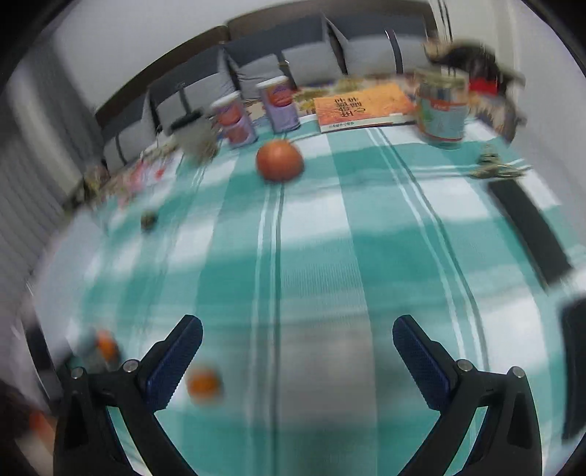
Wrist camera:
Measure how much further back pixel (160, 147) is relative to pixel (171, 193). In inches, please.
~23.0 inches.

Is pixel (299, 282) nearer to the camera than pixel (399, 319), or the other way round?
Pixel (399, 319).

which one closer to camera, pixel (266, 122) or pixel (162, 283)?
Pixel (162, 283).

